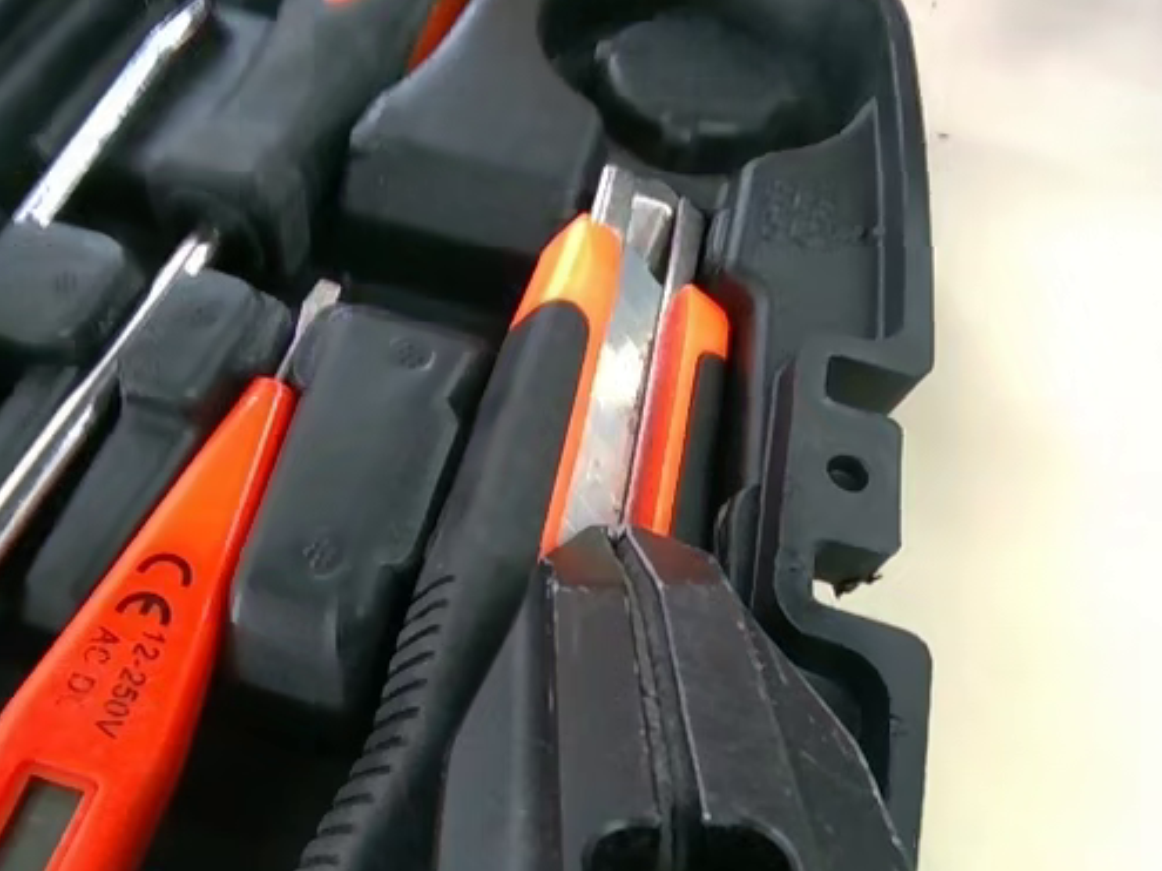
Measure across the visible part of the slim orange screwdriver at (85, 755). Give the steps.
Real size ≈ 1.7 cm
Endpoints: (6, 708), (167, 804)
Apparent size = sqrt((167 - 6)^2 + (804 - 708)^2) = 187 px
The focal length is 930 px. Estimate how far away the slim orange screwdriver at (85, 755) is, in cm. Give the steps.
Distance from the camera = focal length * real size / apparent size = 930 * 1.7 / 187 = 8.5 cm
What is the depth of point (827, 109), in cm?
15.4
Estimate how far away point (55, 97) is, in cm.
13.4
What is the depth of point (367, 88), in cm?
13.6
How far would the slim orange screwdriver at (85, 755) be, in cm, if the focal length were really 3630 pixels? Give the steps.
Distance from the camera = focal length * real size / apparent size = 3630 * 1.7 / 187 = 33.0 cm
